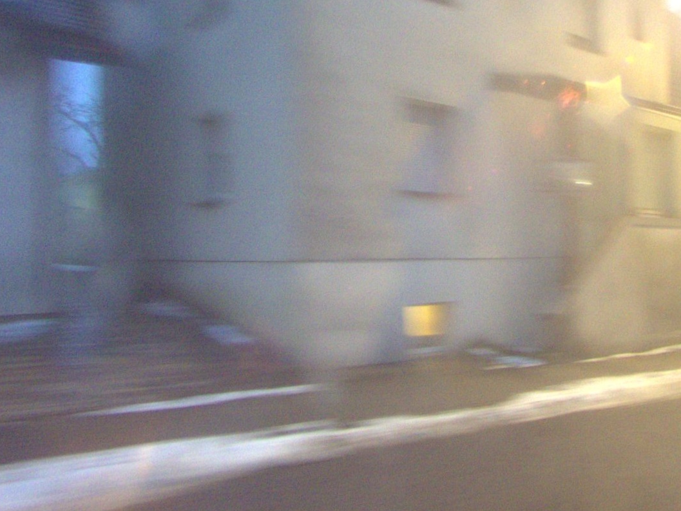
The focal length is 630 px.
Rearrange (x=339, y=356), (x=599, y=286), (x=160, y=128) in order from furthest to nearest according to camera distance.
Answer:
(x=160, y=128) > (x=599, y=286) > (x=339, y=356)

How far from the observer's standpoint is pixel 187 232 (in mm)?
10420

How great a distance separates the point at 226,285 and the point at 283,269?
5.65 feet

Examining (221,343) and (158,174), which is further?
(158,174)

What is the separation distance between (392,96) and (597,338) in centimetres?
439

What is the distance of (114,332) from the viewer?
27.3 ft

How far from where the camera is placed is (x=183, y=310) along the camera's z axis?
9.81 meters

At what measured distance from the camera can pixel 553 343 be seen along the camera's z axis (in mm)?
8342

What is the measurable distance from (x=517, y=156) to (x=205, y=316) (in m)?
5.34

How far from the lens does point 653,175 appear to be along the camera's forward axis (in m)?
10.3

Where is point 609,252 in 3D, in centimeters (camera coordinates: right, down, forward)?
(394, -5, 899)

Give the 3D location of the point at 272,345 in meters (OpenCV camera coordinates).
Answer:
(-0.83, 1.08, 8.05)

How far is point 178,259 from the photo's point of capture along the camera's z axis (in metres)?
10.8

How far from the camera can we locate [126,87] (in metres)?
13.1

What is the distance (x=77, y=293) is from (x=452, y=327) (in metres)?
5.86

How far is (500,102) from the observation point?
31.8 ft

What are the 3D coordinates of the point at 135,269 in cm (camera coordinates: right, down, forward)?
(-396, 26, 1274)

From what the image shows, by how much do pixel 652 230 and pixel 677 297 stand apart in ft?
4.22

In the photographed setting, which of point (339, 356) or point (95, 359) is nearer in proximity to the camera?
point (95, 359)

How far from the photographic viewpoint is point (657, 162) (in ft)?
33.5

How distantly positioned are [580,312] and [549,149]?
7.24ft

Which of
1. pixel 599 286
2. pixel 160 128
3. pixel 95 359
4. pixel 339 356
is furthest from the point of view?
pixel 160 128

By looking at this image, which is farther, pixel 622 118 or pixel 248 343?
pixel 622 118
